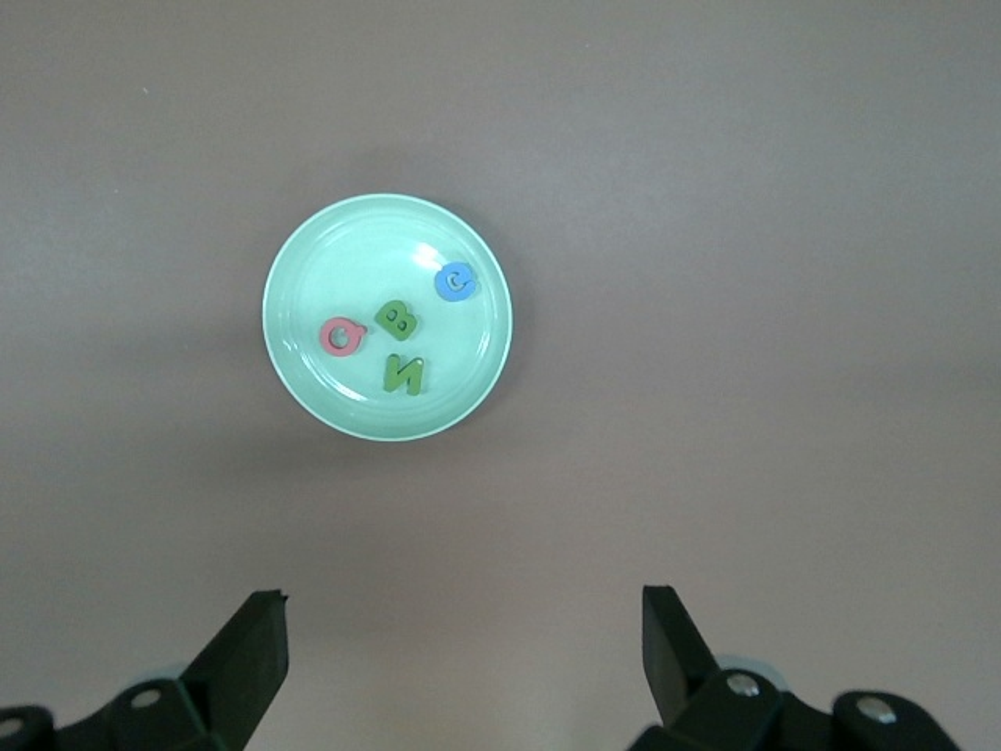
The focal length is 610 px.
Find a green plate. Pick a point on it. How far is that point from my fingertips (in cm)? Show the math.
Where the fingertips would meet: at (464, 598), depth ≈ 16.4 cm
Green plate: at (387, 298), depth ≈ 50.1 cm
Forward = object depth - fingertip depth = 50.1 - 16.4 = 33.7 cm
Right of the fingertips ≈ -8.6 cm
Down from the fingertips ≈ -12.6 cm
Straight-line distance = sqrt(forward^2 + right^2 + down^2) = sqrt(33.7^2 + (-8.6)^2 + (-12.6)^2) = 37.0 cm
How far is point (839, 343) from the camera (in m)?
0.525
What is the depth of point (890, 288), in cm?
51.6
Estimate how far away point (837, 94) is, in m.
0.482
